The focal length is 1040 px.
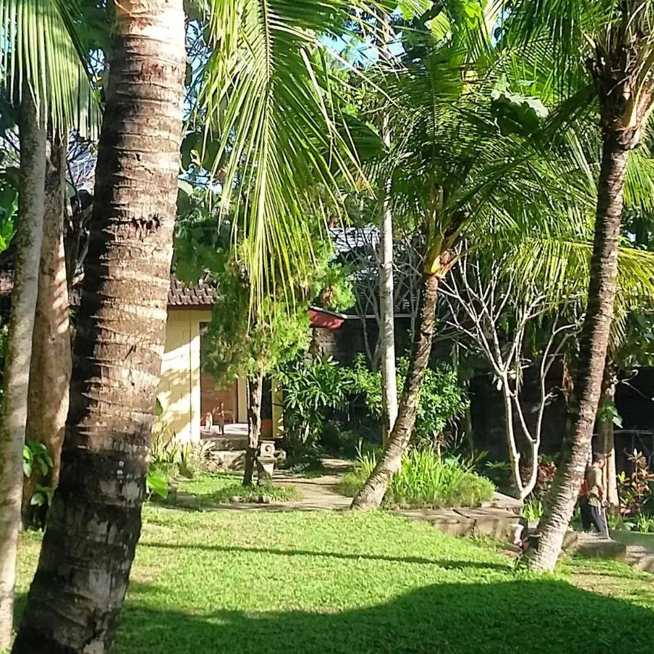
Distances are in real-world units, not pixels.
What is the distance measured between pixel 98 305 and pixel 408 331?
16472 mm

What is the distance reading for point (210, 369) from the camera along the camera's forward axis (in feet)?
48.2

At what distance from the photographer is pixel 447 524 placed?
11407mm

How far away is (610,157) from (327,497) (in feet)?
22.4

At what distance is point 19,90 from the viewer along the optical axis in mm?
6158

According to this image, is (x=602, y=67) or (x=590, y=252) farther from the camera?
(x=590, y=252)

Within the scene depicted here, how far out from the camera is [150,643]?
20.0ft

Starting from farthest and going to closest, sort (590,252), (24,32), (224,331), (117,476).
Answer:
(224,331) → (590,252) → (24,32) → (117,476)

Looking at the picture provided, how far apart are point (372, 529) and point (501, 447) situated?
27.4ft

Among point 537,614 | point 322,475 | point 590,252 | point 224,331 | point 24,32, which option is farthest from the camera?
point 322,475

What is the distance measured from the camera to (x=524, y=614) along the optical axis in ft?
23.7

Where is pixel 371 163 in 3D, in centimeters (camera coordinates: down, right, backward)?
(-148, 40, -932)

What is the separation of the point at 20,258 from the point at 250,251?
1.97 meters

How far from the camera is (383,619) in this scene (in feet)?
23.0

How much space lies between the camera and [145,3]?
2.85 metres

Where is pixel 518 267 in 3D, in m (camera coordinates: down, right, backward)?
(-0.63, 2.00, -11.01)

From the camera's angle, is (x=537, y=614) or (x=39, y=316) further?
(x=39, y=316)

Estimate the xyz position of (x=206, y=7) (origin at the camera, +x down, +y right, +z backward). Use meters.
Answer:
(-1.28, -0.48, -4.06)

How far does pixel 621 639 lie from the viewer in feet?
22.3

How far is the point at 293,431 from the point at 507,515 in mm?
5820

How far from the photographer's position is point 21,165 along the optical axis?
5.58 metres

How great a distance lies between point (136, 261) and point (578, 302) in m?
11.3

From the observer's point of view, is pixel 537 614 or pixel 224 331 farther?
pixel 224 331
